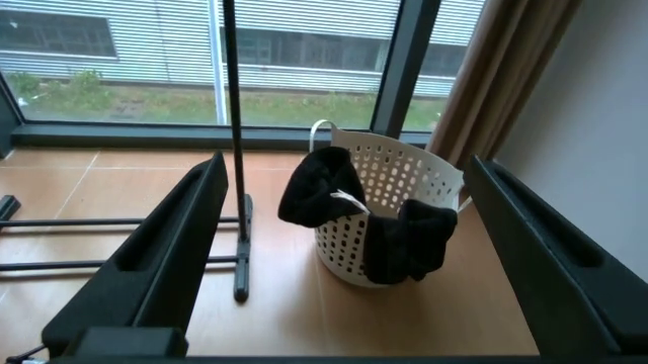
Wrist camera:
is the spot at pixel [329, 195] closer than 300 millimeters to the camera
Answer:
no
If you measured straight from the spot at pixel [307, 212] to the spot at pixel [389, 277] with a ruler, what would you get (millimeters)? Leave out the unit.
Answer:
217
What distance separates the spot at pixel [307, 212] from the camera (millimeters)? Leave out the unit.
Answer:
665
